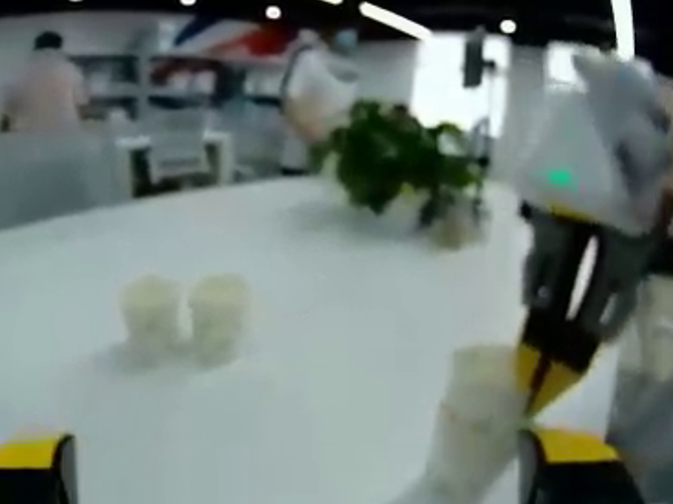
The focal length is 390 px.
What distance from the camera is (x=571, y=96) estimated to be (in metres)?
0.137

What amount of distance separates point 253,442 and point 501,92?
5923 mm

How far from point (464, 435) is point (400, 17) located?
6.274 meters

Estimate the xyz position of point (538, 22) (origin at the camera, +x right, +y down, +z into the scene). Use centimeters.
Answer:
(300.1, -327.0, 437.1)

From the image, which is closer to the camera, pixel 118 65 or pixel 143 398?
pixel 143 398

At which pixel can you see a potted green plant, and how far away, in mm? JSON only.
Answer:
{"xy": [406, 160], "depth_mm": 798}

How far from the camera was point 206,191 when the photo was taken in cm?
119.8

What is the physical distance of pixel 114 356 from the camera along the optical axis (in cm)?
39.4

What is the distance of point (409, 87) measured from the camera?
597.0cm

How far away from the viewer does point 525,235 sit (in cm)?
105.4

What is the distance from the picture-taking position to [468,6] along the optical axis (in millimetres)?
4443

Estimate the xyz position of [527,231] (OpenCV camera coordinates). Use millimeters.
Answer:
(589, -66, 1103)

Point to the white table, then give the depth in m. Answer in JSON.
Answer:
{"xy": [266, 462], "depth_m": 0.294}

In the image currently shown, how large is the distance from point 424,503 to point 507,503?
0.078 meters

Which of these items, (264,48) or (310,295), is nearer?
(310,295)

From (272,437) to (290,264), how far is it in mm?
400

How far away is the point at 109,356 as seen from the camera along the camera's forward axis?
39.2 centimetres

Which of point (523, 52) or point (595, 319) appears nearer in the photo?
point (595, 319)

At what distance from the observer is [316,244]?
2.670ft
